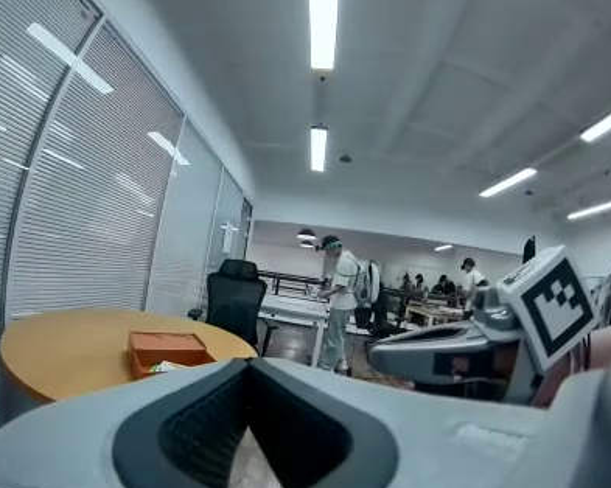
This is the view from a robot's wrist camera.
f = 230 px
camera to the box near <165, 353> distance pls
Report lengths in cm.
~60.0 cm.
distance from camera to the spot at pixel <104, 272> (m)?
~1.114 m.
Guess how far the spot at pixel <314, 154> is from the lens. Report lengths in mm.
~3370 mm.
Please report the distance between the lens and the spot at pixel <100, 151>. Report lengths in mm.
~959 mm.
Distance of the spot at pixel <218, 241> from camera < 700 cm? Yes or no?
Yes.
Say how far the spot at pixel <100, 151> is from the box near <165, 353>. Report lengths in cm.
~120.1 cm.
